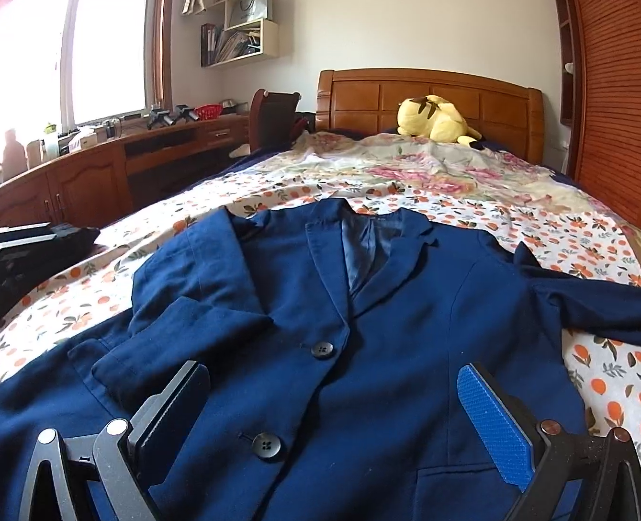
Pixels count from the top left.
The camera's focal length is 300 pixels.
**How far is the spot at pixel x=453, y=339 away from the spot at pixel x=300, y=165 in mm? Just the number.**
942

**Depth reading at the floral blanket at x=432, y=168 in mm? Just the number.**
1004

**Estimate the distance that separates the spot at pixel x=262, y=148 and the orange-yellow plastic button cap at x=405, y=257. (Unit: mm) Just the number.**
No orange-yellow plastic button cap in this image

**Does the camera see the spot at pixel x=462, y=507 from a shorter distance than the navy blue blazer at x=383, y=326? Return a boolean.**
True

**Depth of the spot at pixel x=123, y=188 from the viewer in mm? Just the number.**
1059

**What is the Euclidean distance between the yellow plush toy at x=432, y=120 and the spot at pixel x=221, y=339 in mm? Just the number.**
1540

